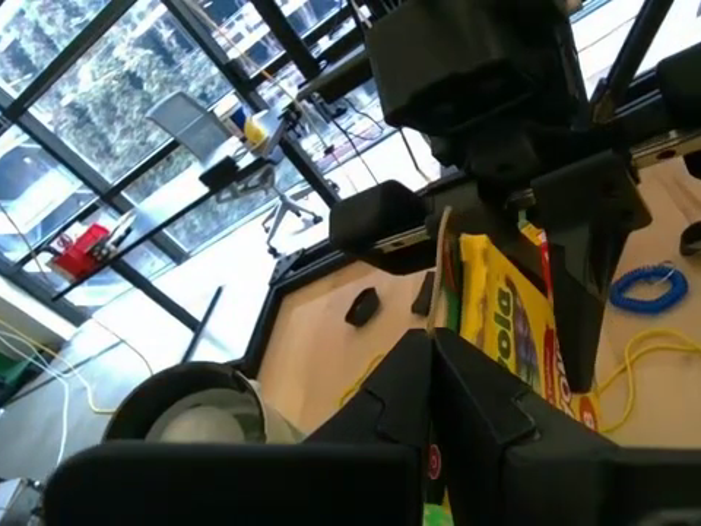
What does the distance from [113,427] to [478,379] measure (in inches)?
12.58

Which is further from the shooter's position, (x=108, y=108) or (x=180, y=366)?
(x=108, y=108)

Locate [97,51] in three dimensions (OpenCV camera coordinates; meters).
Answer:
(-1.612, -1.347, 3.122)

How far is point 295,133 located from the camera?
2.332 meters

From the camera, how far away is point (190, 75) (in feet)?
10.511

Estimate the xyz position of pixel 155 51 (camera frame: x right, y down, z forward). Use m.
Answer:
(-1.248, -1.357, 3.122)

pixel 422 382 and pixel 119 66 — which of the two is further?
pixel 119 66

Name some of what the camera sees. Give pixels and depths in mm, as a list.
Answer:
- box (503, 329): 129 mm

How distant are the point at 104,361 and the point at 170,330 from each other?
81.1 centimetres

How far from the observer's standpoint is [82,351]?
4.154 meters

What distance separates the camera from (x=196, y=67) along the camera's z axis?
3.180 meters

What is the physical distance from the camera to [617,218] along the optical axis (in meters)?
0.175

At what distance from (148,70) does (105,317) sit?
2.221 metres

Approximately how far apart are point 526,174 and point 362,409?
0.488 feet

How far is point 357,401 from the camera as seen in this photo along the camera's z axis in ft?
0.229

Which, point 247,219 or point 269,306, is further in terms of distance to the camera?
point 247,219

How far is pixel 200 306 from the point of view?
3.320 metres

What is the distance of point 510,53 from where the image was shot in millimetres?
146
